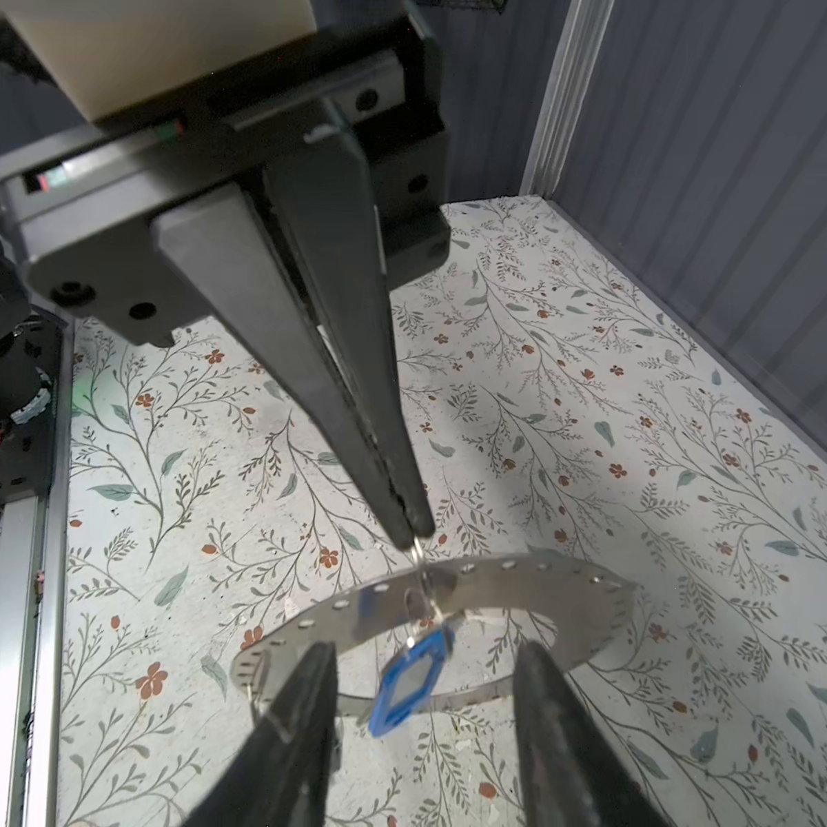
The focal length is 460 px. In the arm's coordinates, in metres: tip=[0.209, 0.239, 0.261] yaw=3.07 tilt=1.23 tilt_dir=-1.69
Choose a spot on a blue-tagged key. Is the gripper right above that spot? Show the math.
Blue-tagged key: pixel (411, 681)
Where the gripper would land: (406, 703)
Error right in the picture ≈ 0.002 m
Error up in the picture ≈ 0.004 m
Picture right, in the arm's axes = (cos(yaw), sin(yaw)) = (cos(3.07), sin(3.07)) = (-0.997, 0.072)
Picture up, in the arm's axes = (-sin(yaw), cos(yaw)) = (-0.072, -0.997)
Move = error right × picture right + error up × picture up = 0.002 × (-0.997, 0.072) + 0.004 × (-0.072, -0.997) = (-0.002, -0.004) m
Target = tip + move = (0.209, 0.239) + (-0.002, -0.004) = (0.207, 0.235) m
Distance to move = √((-0.002)² + (-0.004)²) = 0.004 m
Lined up (within 0.02 m)? 0.004 < 0.02, so yes
